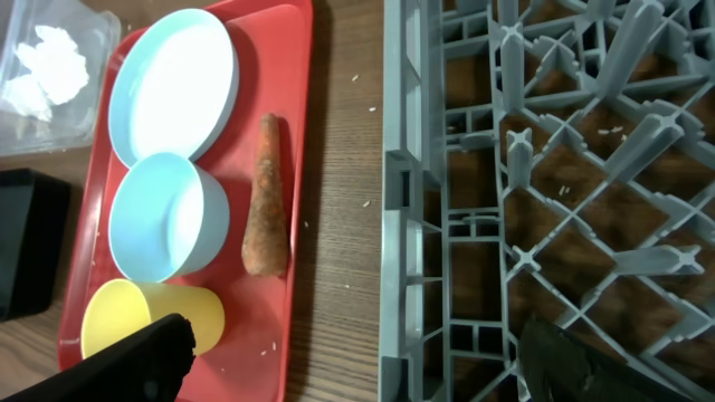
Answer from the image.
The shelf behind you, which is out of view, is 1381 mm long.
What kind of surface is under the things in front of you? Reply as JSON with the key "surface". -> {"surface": "brown wood-grain tabletop"}
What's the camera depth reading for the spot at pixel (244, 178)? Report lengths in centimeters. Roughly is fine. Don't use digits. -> Thirty-four centimetres
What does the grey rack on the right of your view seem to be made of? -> The grey rack seems to be made of plastic.
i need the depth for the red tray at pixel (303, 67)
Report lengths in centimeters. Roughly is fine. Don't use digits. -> Thirty-two centimetres
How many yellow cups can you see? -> One yellow cup
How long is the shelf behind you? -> The shelf behind you is 1381 mm long.
